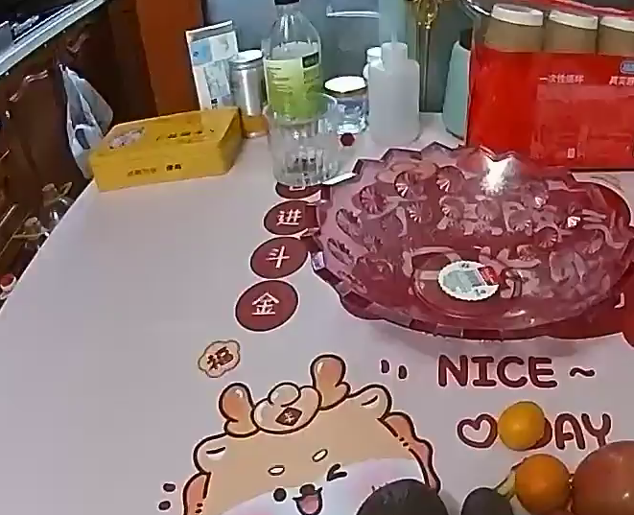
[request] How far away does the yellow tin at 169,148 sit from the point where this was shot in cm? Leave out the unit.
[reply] 69.9
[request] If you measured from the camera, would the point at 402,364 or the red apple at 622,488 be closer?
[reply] red apple at 622,488
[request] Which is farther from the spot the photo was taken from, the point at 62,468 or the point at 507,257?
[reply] point at 507,257
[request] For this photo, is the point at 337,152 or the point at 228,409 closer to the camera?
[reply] point at 228,409
